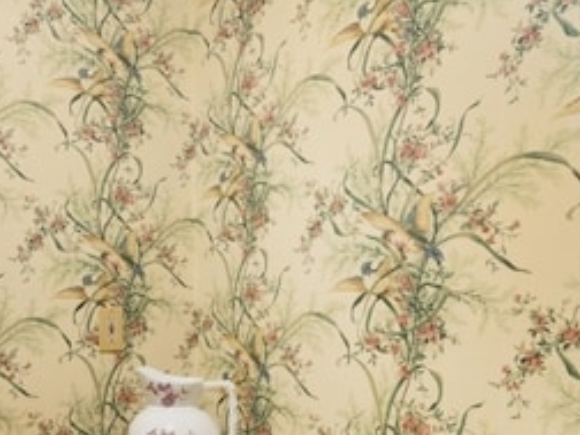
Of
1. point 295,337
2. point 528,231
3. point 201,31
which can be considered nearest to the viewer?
point 528,231

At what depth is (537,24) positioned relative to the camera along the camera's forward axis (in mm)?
1150

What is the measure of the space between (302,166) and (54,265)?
0.59 m

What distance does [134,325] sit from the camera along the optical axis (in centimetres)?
158

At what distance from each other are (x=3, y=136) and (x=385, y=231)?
0.82 meters

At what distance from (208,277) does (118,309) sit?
245mm

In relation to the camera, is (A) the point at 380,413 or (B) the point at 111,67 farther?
(B) the point at 111,67

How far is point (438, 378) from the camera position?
120cm

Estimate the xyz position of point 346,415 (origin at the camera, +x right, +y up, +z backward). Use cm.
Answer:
(10, -39, -132)

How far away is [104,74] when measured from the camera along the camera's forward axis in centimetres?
157

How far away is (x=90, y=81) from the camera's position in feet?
5.07

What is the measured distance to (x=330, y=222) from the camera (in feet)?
4.57

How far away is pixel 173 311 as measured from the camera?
1.66m

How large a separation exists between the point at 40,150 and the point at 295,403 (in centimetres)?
80

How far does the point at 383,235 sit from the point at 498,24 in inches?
14.9

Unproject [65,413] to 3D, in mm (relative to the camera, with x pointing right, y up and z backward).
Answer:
(-516, -451, -1427)

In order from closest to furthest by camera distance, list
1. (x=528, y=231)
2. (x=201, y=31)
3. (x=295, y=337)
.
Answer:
(x=528, y=231) < (x=295, y=337) < (x=201, y=31)

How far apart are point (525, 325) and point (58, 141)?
101cm

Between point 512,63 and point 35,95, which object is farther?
point 35,95

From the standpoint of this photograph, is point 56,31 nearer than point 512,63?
No

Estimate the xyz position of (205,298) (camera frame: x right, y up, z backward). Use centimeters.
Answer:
(-22, -20, -167)

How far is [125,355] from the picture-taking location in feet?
5.11

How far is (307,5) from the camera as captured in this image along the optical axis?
1486mm
